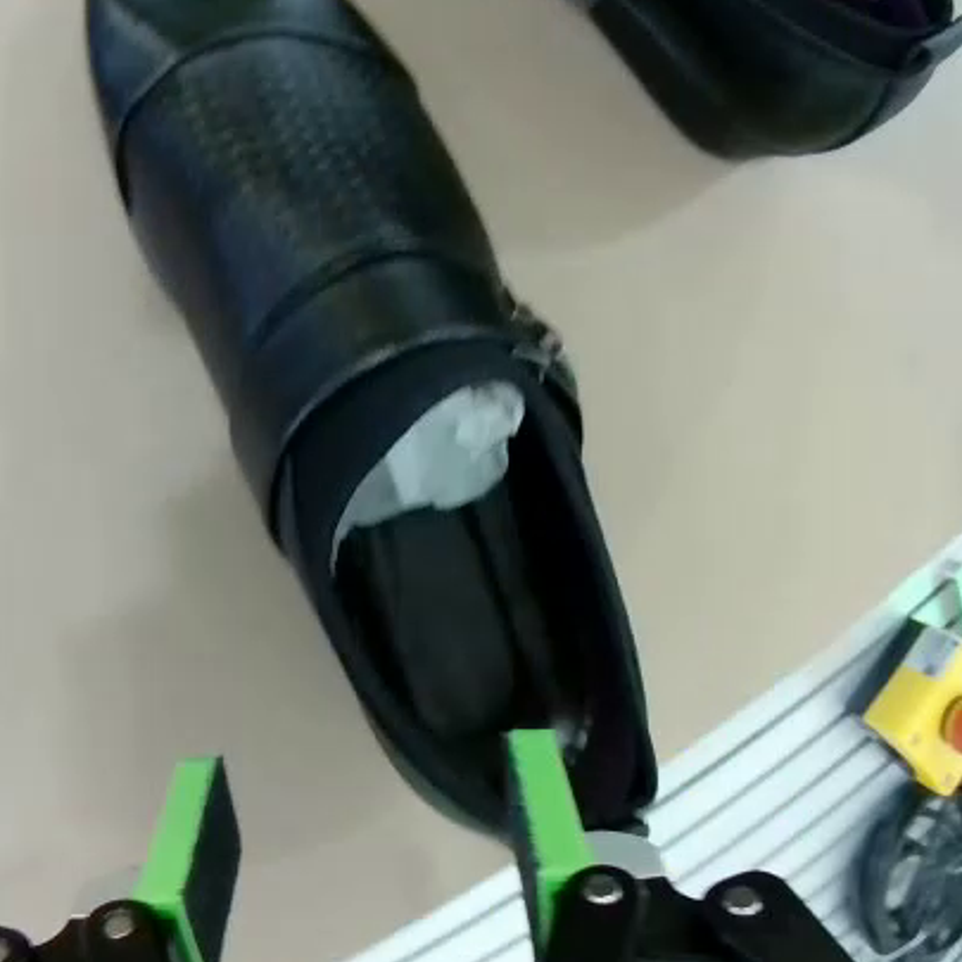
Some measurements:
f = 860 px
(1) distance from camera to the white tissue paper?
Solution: around 7.0in
